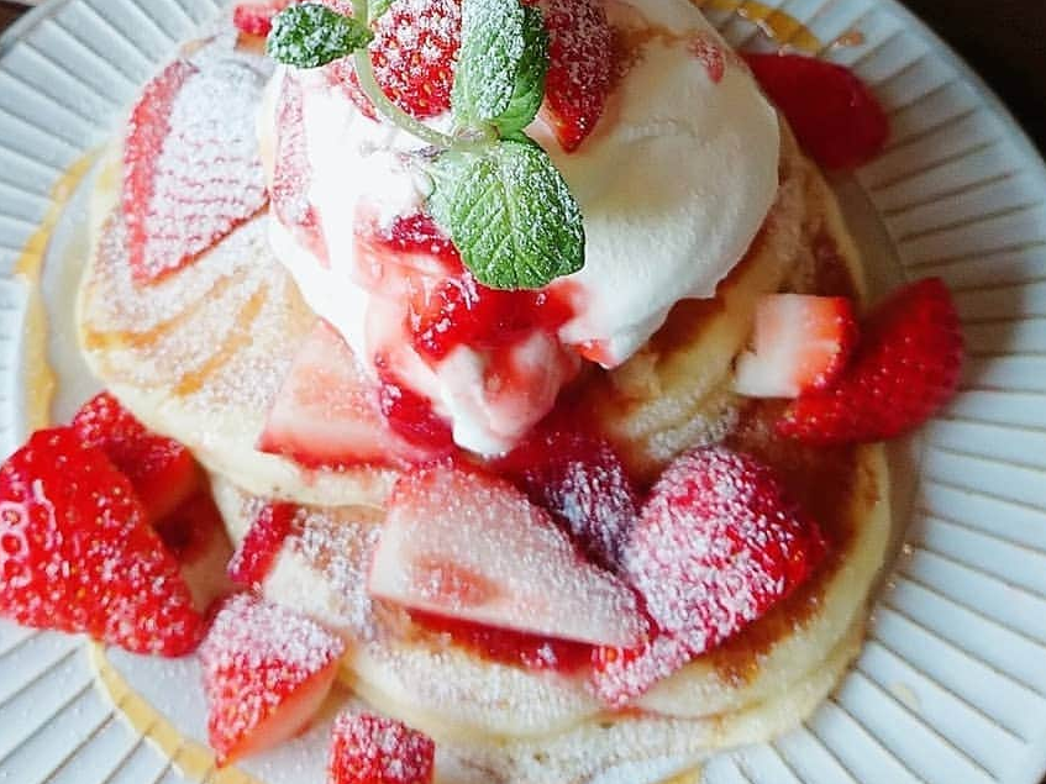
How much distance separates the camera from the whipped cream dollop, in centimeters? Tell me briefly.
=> Depth: 35.6 centimeters.
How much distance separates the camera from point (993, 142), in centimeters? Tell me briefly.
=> Depth: 41.4 centimeters.
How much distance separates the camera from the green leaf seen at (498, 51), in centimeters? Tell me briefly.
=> Depth: 32.0 centimeters.
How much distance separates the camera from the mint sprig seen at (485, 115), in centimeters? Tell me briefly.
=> Depth: 32.4 centimeters.
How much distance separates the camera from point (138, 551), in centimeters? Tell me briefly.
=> Depth: 36.6 centimeters.
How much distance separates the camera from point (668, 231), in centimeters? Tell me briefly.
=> Depth: 35.8 centimeters.
